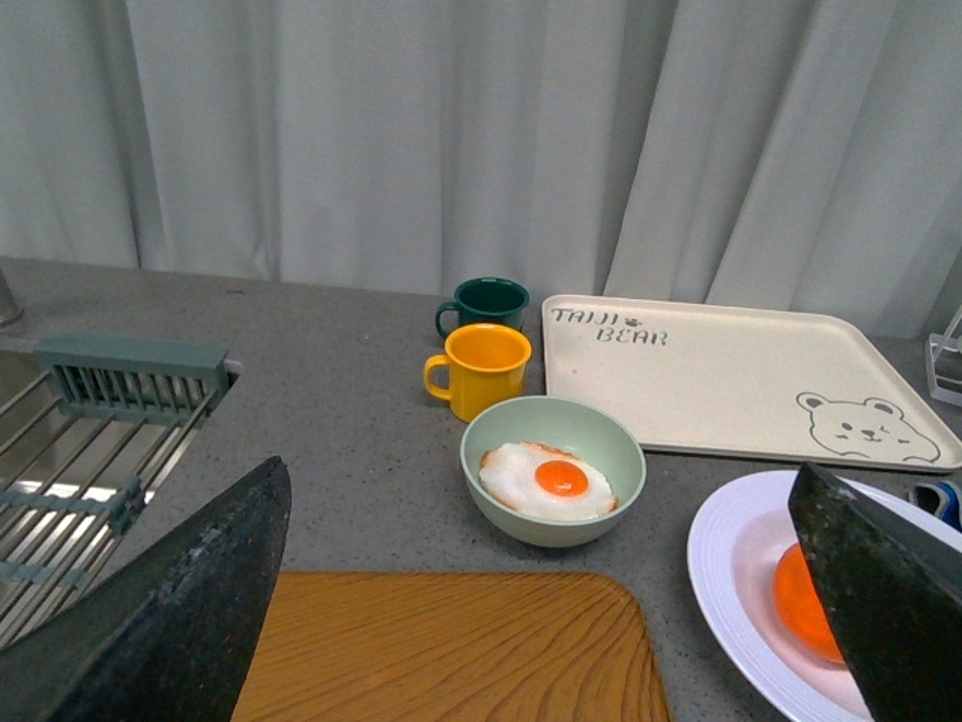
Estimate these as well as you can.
Does the bowl located at (565, 424) have a width larger than 0.056 m? Return a boolean.
=> true
